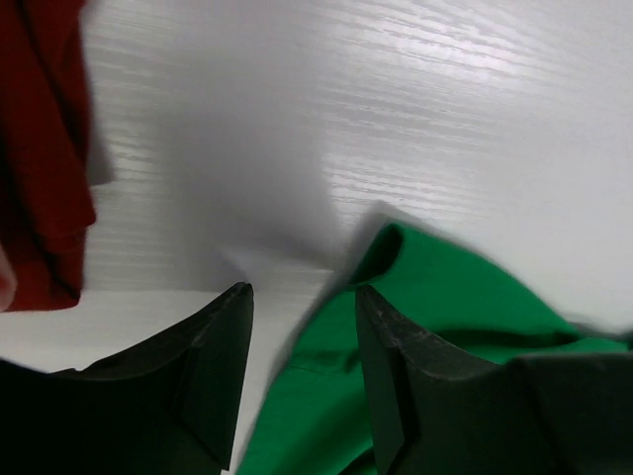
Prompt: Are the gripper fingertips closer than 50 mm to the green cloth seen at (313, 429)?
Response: nope

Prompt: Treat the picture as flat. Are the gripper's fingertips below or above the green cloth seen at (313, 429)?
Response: above

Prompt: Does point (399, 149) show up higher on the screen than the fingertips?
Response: yep

